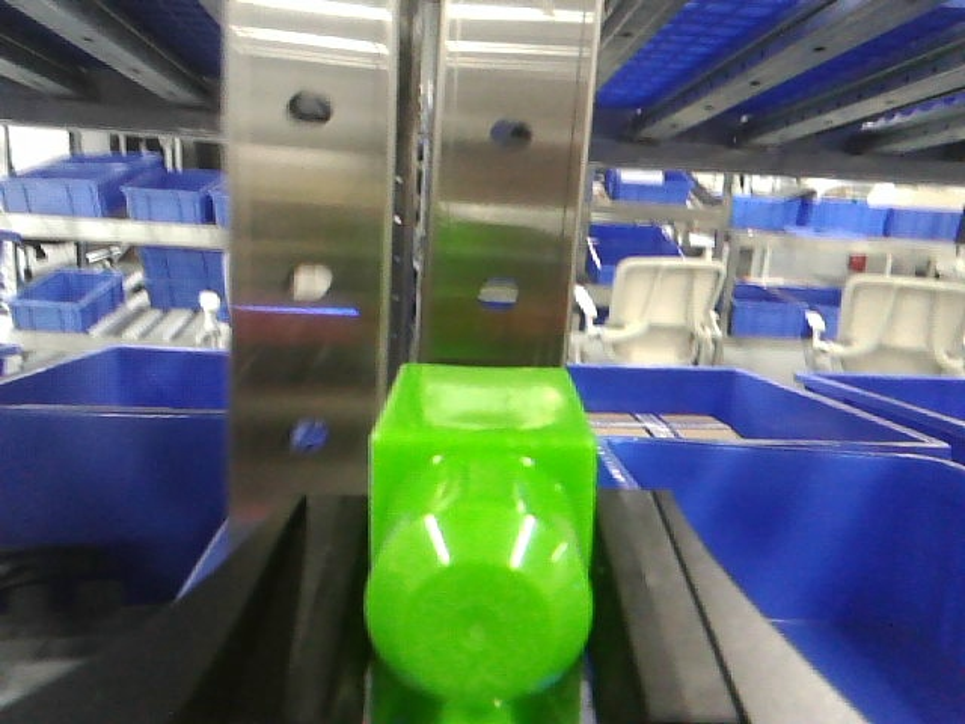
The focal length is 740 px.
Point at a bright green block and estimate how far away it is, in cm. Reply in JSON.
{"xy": [480, 545], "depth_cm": 9.3}
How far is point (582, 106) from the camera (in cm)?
21.2
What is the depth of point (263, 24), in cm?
19.8
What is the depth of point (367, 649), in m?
0.107
